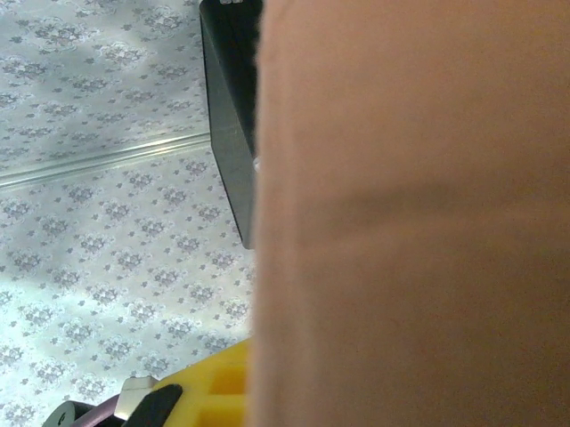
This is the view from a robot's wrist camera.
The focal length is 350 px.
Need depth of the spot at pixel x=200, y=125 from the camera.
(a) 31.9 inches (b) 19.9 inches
a

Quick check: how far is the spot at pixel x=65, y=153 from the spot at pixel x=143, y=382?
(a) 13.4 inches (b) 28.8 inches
b

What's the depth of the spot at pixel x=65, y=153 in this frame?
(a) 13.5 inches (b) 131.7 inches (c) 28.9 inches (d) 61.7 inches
c

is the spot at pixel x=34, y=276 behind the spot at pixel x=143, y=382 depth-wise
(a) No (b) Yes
b

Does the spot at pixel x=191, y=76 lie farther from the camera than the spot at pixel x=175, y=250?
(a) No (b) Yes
a

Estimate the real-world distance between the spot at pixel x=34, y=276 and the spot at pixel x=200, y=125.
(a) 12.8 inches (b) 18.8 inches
b

